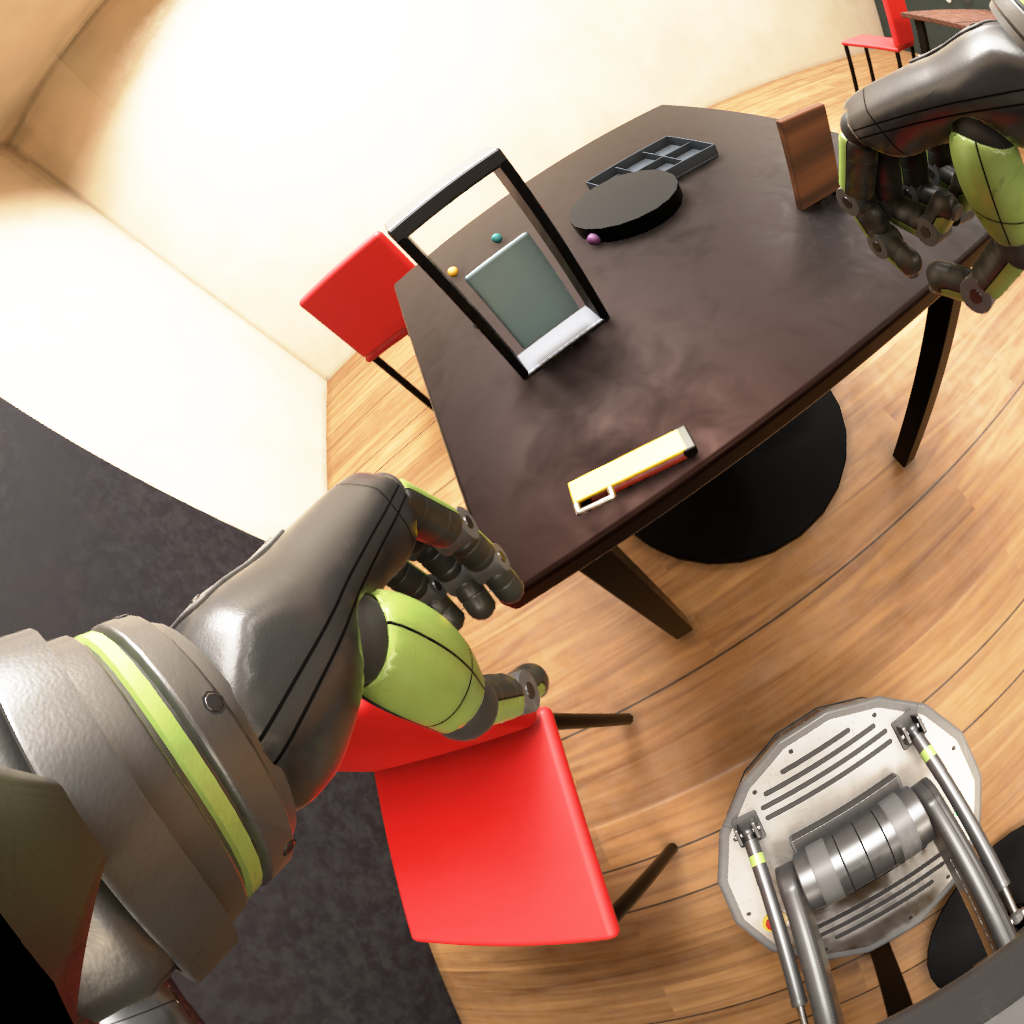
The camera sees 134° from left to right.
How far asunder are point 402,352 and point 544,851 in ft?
8.262

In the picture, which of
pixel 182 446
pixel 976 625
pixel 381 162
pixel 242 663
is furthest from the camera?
pixel 381 162

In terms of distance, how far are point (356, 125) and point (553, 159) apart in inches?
50.66

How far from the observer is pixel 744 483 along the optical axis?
3.331ft

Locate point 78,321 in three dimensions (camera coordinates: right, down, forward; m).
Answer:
(-1.911, -0.840, 1.111)

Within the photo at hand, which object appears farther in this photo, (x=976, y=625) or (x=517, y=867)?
(x=976, y=625)

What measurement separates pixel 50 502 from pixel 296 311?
2.190m

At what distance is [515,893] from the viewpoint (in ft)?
1.631

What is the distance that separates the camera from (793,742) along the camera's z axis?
571 millimetres

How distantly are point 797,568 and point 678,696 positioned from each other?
0.423 metres

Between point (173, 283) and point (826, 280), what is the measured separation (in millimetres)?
3057

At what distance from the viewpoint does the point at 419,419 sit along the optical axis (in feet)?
6.601

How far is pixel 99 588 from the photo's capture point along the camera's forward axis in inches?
32.33

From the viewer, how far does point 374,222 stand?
7.377 feet

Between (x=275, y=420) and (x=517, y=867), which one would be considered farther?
(x=275, y=420)

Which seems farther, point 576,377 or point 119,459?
point 119,459

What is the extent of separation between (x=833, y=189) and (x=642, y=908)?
57.70 inches

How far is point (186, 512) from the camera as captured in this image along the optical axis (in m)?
1.257

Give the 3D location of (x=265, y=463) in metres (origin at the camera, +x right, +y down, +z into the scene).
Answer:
(-1.212, -0.239, 1.911)

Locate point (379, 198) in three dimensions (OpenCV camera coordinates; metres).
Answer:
(-0.820, -1.939, 2.139)

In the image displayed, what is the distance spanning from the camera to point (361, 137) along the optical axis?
1.798 m

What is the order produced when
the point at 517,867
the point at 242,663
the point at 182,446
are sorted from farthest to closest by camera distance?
the point at 182,446
the point at 517,867
the point at 242,663

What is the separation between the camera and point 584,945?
0.725 metres
